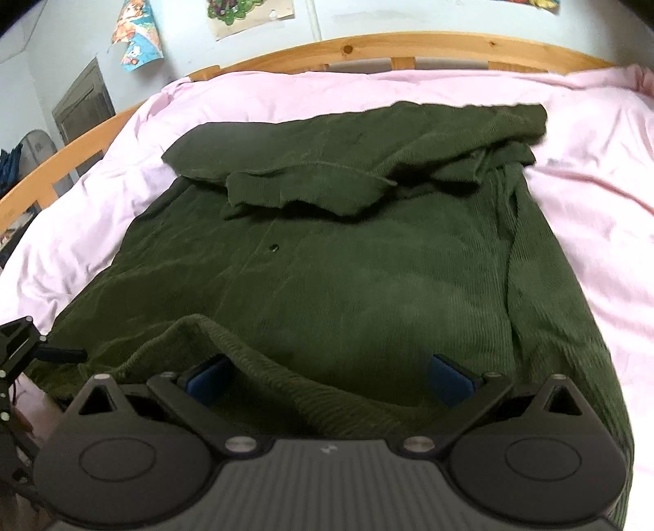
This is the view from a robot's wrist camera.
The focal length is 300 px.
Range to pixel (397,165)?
11 in

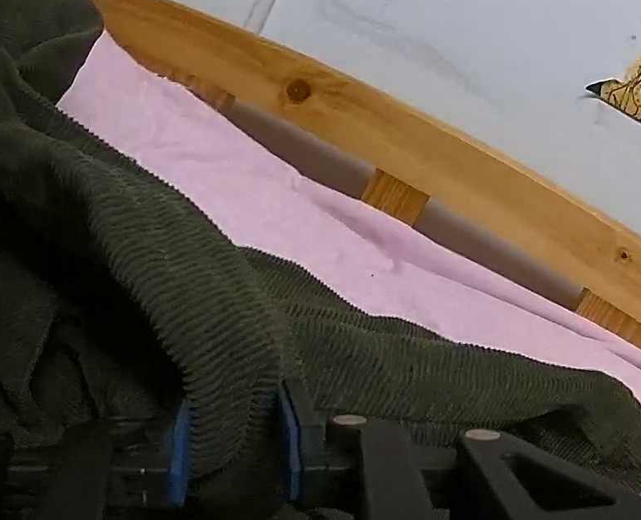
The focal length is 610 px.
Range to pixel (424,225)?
19 in

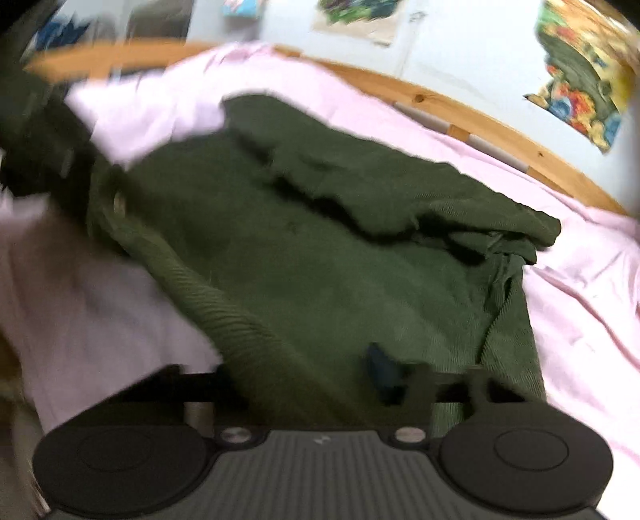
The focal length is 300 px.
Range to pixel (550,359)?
9 in

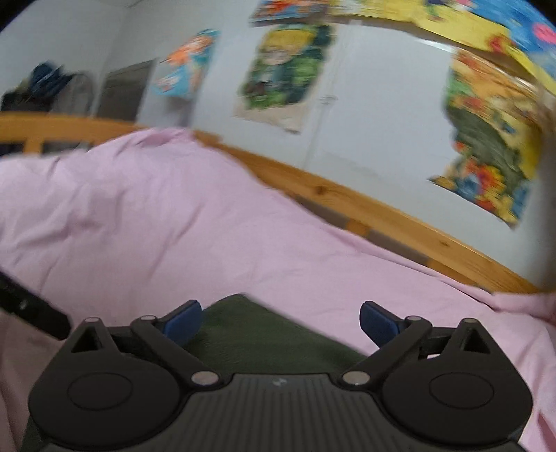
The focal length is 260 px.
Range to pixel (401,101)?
20 in

